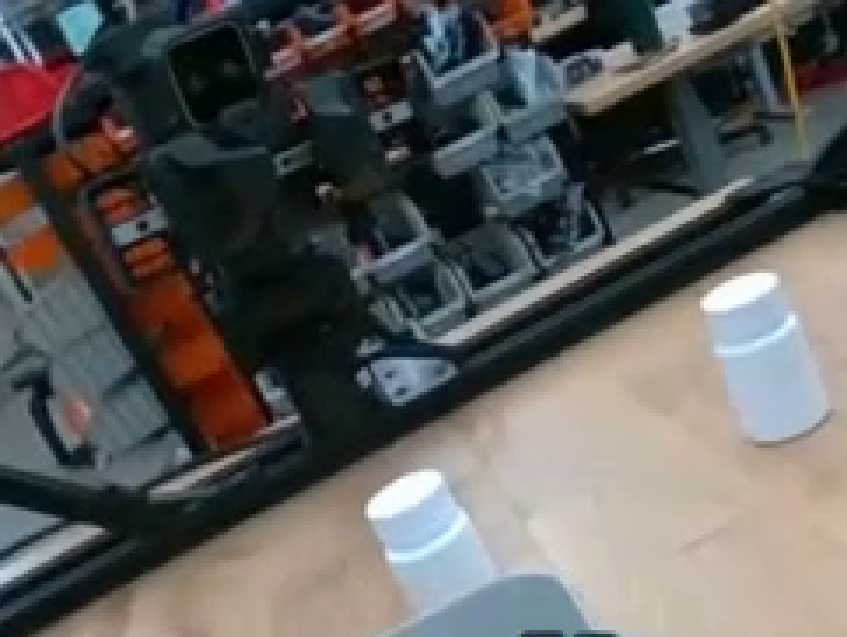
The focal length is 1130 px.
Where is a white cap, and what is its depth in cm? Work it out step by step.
Pixel: (414, 509)
Opposite edges: (374, 530), (449, 493)
Apparent size = √((449 - 374)² + (530 - 493)²) = 84 px
Physical size ≈ 3.5 cm
Distance from the camera = focal length × physical size / apparent size = 1130 × 3.5 / 84 = 47.1 cm
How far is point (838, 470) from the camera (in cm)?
47.7
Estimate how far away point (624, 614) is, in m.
0.46
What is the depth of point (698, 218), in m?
0.83
